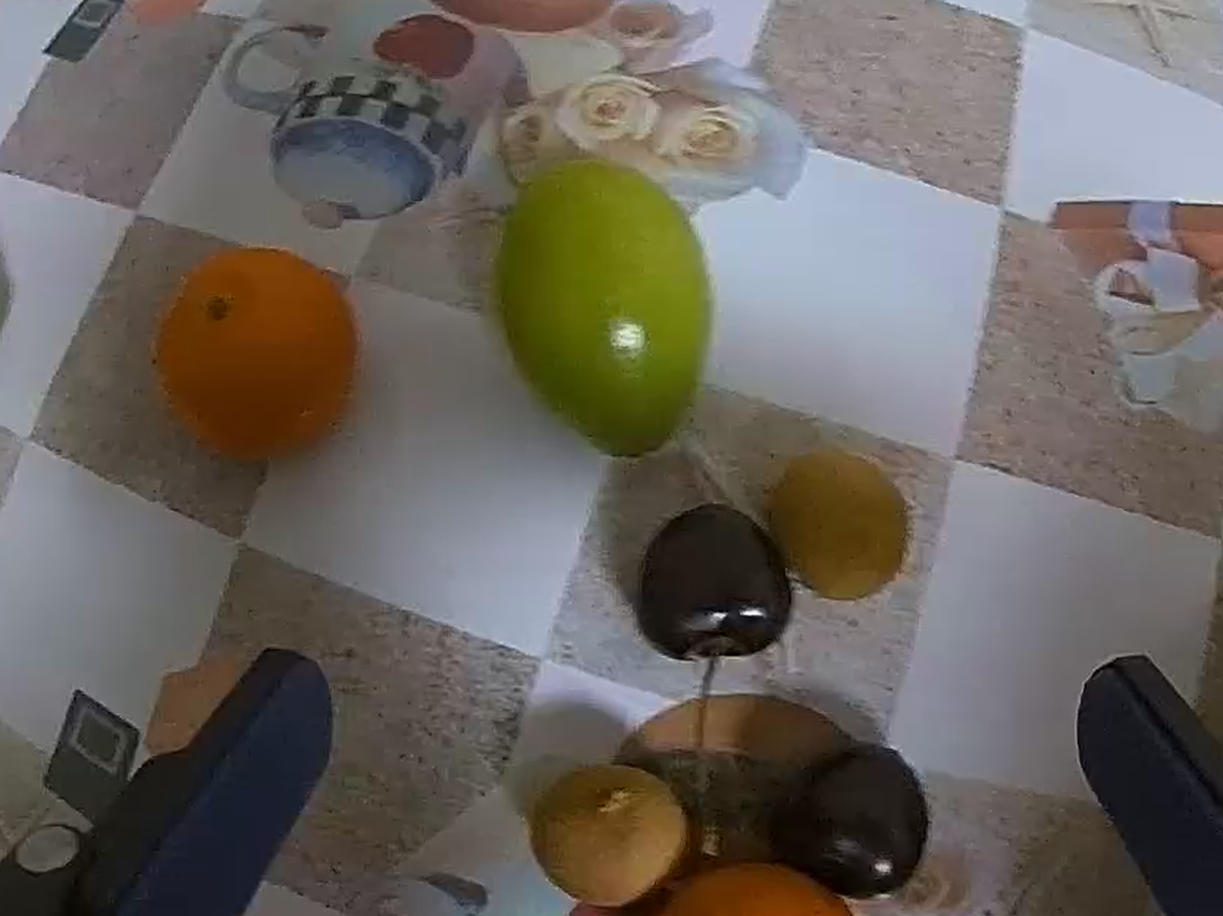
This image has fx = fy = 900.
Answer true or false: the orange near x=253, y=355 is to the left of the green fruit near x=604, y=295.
true
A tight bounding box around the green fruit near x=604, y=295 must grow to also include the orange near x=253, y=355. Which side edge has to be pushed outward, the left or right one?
left
